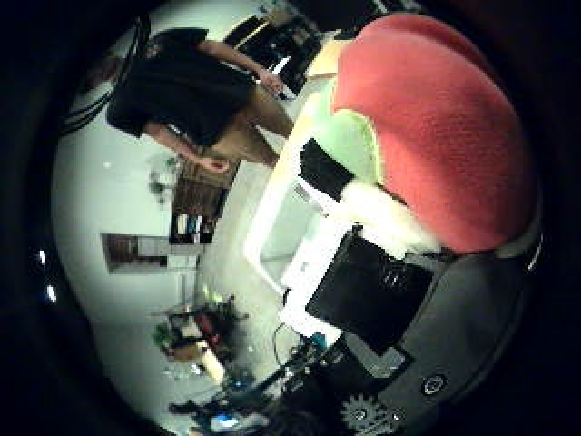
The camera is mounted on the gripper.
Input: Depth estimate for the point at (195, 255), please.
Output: 238.6 centimeters
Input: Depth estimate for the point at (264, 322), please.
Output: 143.8 centimeters
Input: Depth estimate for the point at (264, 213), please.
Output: 52.9 centimeters
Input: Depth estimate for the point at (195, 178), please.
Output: 168.4 centimeters
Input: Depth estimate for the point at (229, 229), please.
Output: 204.9 centimeters
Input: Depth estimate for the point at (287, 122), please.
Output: 87.2 centimeters
